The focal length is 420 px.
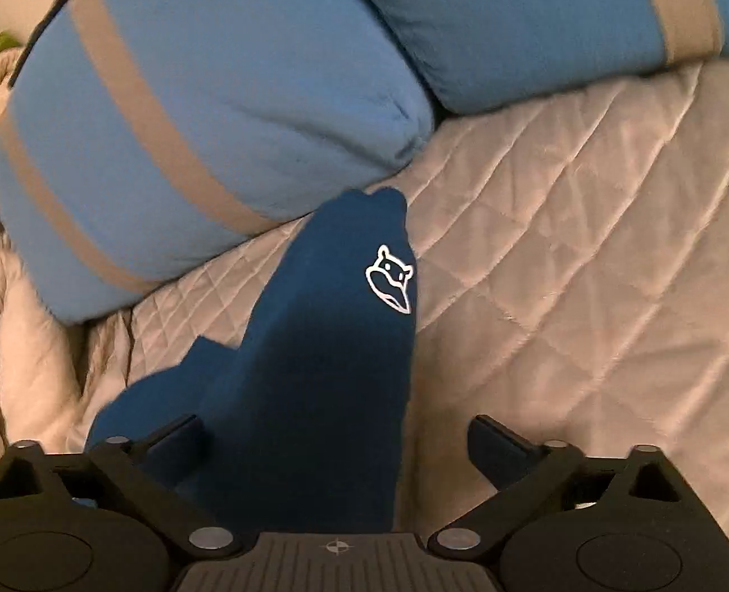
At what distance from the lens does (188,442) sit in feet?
0.370

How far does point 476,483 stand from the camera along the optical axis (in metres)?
0.174

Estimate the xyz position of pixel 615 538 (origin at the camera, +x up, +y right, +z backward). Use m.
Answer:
(-0.037, 0.040, -0.050)

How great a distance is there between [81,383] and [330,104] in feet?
1.801

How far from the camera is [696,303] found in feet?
0.491

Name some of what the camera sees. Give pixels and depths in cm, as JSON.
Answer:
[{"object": "rumpled beige quilt", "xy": [4, 329], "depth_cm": 44.8}, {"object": "pillows", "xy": [266, 121], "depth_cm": 27.6}]

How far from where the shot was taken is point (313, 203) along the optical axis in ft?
1.066

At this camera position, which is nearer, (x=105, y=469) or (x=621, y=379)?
(x=105, y=469)

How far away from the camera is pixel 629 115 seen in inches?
8.37

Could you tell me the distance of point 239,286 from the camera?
1.235 ft

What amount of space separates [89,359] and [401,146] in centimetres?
55.4

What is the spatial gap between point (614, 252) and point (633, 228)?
0.061ft

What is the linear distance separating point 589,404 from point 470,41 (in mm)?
205

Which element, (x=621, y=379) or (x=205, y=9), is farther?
(x=205, y=9)

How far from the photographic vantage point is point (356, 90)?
0.848ft

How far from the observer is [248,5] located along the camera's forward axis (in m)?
0.229

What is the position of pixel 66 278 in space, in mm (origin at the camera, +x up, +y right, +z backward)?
(28, -382, -447)
